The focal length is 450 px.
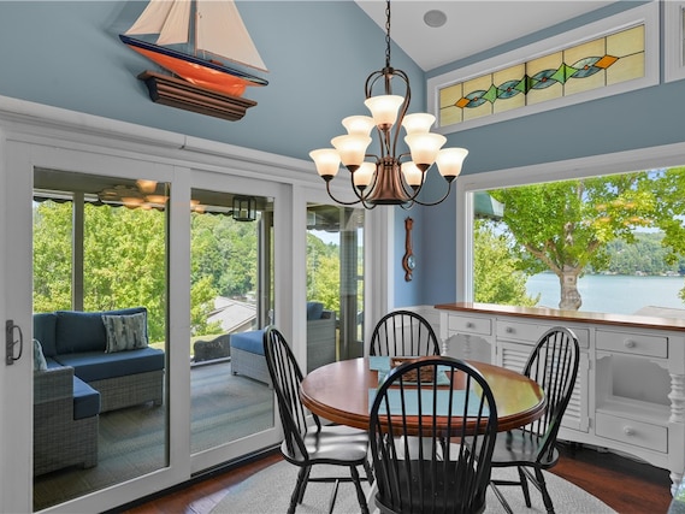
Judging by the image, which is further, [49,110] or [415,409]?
[49,110]

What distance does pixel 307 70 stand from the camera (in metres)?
3.44

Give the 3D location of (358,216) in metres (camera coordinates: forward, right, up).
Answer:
(3.94, 0.14, 0.36)

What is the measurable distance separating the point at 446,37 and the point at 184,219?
271cm

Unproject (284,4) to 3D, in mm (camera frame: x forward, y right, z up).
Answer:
(3262, -412, 1813)

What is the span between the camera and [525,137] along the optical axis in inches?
145

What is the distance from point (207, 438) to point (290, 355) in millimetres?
1036

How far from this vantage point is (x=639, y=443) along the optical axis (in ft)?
8.93

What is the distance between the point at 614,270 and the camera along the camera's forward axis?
3359 millimetres

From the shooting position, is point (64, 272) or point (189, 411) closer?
point (64, 272)

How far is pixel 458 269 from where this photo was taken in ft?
13.6

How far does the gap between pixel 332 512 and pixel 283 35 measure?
3.10 metres

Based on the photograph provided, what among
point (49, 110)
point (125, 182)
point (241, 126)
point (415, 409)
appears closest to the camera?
point (415, 409)

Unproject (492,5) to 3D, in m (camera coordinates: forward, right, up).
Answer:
(3.45, 1.16, 1.93)

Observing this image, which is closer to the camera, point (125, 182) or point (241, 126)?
point (125, 182)

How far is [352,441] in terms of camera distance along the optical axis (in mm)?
2224

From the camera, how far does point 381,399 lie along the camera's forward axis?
1.58 m

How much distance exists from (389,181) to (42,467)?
7.29 ft

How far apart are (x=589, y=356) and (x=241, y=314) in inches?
92.2

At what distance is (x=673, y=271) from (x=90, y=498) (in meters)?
3.85

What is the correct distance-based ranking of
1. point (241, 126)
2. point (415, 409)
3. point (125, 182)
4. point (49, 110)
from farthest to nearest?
point (241, 126) → point (125, 182) → point (49, 110) → point (415, 409)

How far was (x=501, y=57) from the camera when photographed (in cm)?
382

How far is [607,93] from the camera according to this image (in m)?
3.21
